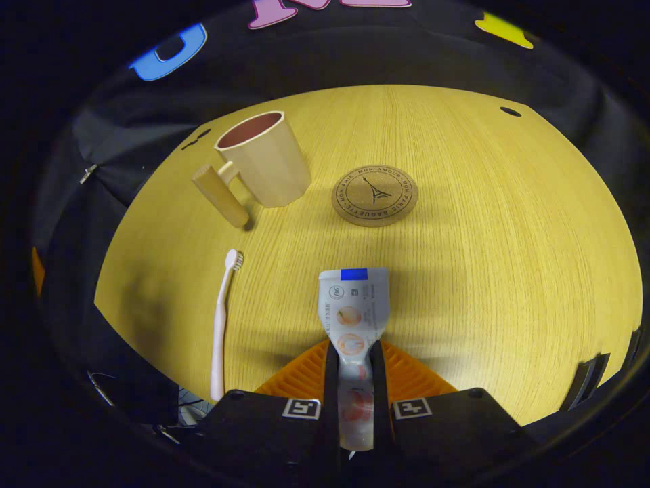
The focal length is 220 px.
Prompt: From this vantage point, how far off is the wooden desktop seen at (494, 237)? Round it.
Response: The wooden desktop seen at (494, 237) appears at a camera distance of 16 centimeters.

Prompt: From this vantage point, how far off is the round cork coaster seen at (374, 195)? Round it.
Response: The round cork coaster seen at (374, 195) appears at a camera distance of 23 centimeters.

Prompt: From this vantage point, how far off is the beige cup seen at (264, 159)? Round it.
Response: The beige cup seen at (264, 159) appears at a camera distance of 20 centimeters.

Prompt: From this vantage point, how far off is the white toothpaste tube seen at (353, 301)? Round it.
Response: The white toothpaste tube seen at (353, 301) appears at a camera distance of 13 centimeters.

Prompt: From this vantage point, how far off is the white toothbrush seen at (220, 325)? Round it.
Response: The white toothbrush seen at (220, 325) appears at a camera distance of 19 centimeters.

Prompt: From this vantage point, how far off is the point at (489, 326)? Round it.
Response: The point at (489, 326) appears at a camera distance of 13 centimeters.

